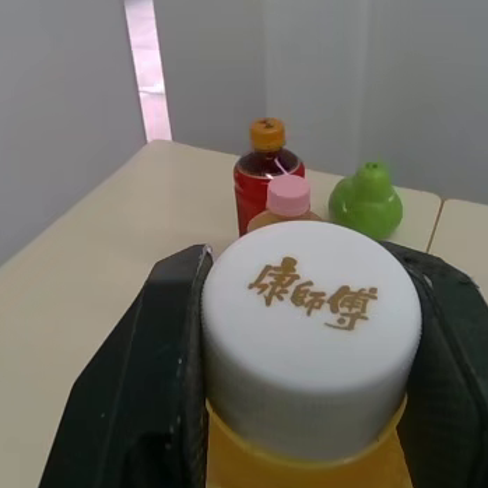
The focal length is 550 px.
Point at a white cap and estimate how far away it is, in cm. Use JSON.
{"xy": [313, 308], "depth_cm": 7.3}
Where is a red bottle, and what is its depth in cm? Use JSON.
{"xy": [269, 161], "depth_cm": 45.8}
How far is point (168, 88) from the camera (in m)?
0.91
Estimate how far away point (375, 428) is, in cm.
7.3
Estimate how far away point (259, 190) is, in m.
0.45
